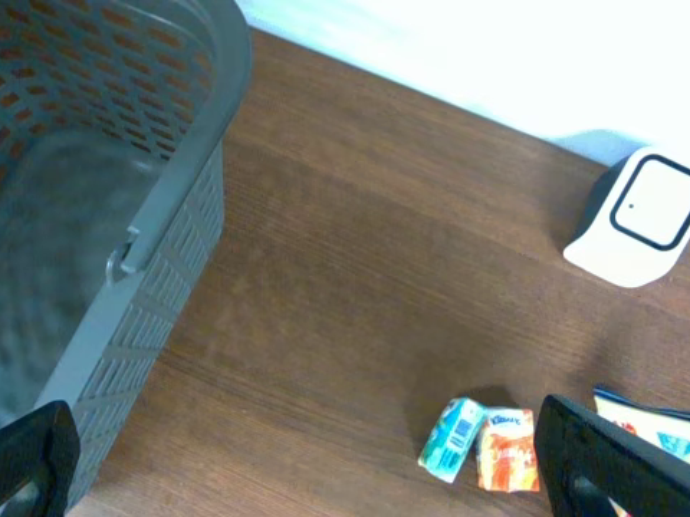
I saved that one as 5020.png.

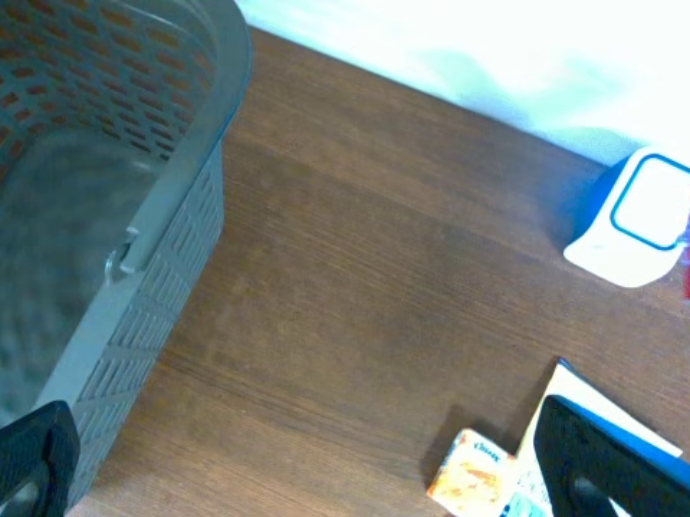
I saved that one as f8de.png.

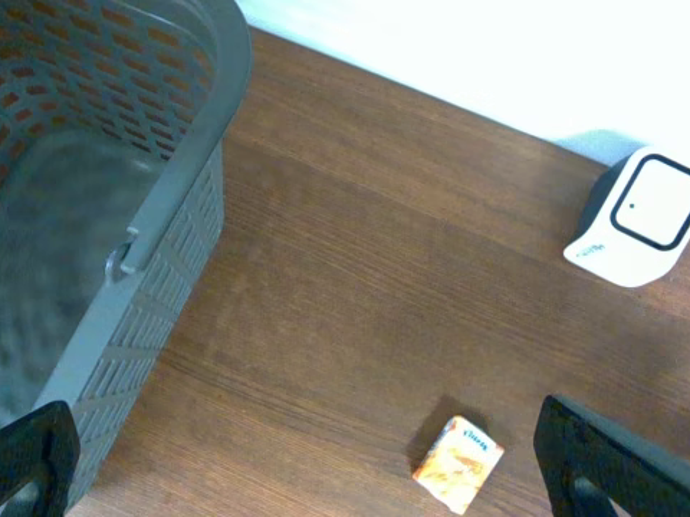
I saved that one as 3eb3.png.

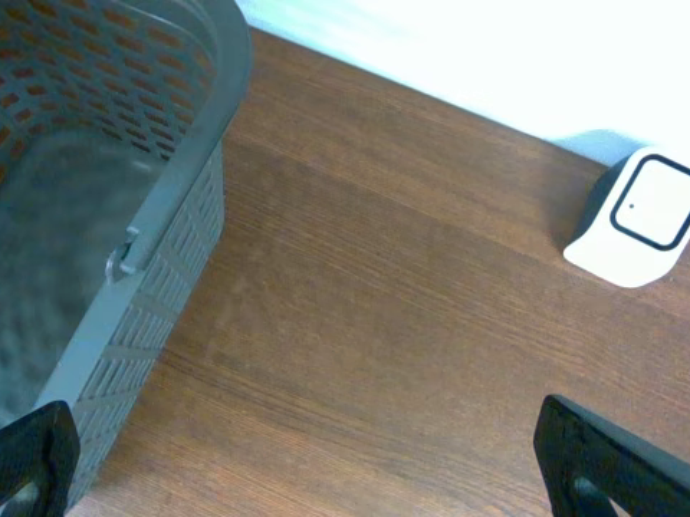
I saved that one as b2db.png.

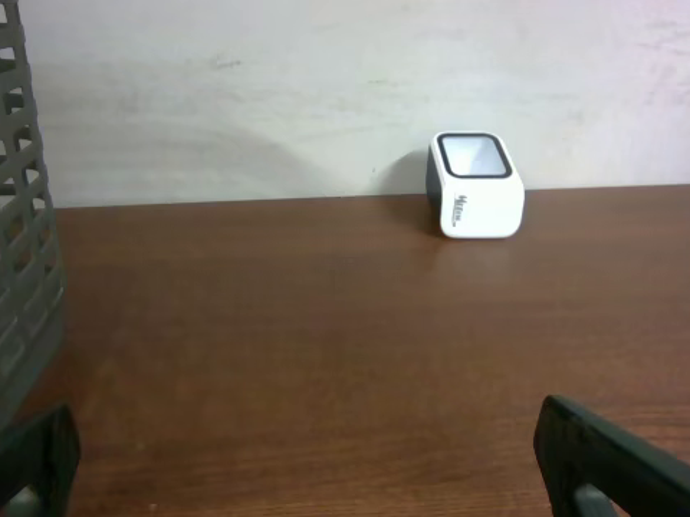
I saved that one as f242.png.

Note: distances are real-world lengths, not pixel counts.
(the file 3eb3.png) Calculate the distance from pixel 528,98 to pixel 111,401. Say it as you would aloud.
five hundred twenty-seven millimetres

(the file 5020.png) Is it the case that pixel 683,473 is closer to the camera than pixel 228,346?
yes

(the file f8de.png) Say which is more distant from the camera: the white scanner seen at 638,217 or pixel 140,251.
the white scanner seen at 638,217

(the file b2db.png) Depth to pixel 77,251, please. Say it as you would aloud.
four hundred seventy millimetres

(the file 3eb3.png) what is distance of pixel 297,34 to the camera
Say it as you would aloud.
five hundred ninety-two millimetres

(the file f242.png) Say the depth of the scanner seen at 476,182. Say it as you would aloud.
five hundred fifteen millimetres

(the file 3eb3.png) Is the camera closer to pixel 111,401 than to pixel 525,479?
yes

